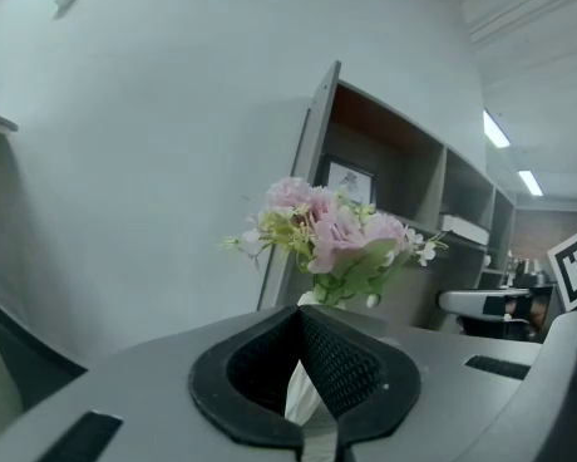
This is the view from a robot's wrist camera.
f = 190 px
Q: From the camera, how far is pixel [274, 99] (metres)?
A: 0.380 m
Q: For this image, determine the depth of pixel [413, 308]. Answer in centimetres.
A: 54.3 cm
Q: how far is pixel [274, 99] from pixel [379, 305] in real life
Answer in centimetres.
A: 62.3 cm
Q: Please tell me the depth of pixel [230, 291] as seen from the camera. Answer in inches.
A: 16.3 in
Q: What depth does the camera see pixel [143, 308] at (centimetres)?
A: 37.5 cm
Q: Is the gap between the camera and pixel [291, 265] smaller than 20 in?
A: yes
